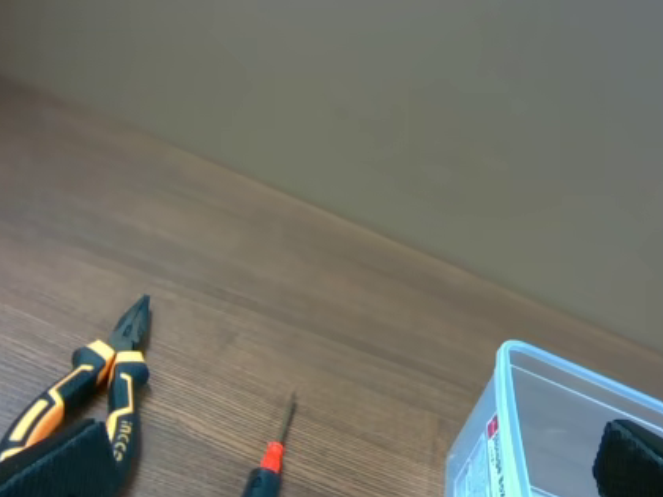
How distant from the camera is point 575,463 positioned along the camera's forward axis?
0.325 metres

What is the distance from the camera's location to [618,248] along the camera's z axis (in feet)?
1.933

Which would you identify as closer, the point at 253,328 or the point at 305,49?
the point at 253,328

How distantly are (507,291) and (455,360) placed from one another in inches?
8.28

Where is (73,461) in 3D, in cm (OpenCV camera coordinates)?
(-4.2, 3.5, 8.4)

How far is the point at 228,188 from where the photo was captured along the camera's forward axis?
591 millimetres

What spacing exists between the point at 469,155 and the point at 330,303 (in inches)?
10.01

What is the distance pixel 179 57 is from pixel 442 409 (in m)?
0.482

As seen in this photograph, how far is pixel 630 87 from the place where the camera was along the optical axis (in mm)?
521

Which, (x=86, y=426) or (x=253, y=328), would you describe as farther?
(x=253, y=328)

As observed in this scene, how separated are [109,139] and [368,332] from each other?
370mm

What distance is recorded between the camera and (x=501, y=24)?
20.58 inches

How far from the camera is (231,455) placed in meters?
0.288

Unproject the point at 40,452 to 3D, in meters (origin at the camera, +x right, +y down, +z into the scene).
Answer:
(-0.044, 0.031, 0.078)

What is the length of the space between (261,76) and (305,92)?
0.175ft

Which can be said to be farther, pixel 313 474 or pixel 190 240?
pixel 190 240

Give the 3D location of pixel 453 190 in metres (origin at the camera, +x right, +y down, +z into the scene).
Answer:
(0.146, -0.069, 0.602)

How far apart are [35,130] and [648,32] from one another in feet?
2.076

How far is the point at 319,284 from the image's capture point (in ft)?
1.584

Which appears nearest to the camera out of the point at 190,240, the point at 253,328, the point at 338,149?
the point at 253,328

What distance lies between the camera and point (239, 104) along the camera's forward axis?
0.612 metres

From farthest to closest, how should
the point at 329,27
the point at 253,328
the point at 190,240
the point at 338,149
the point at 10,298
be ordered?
1. the point at 338,149
2. the point at 329,27
3. the point at 190,240
4. the point at 253,328
5. the point at 10,298

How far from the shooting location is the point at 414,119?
57.8 cm
